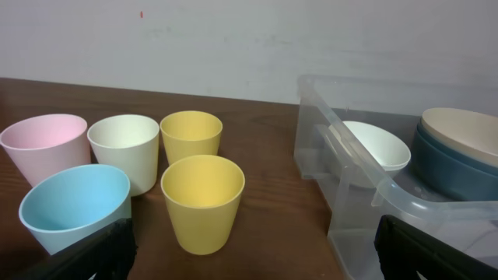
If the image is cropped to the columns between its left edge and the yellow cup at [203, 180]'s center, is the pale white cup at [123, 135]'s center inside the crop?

Yes.

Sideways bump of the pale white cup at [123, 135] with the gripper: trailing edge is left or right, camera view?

Right.

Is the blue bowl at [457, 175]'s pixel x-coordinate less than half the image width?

No.

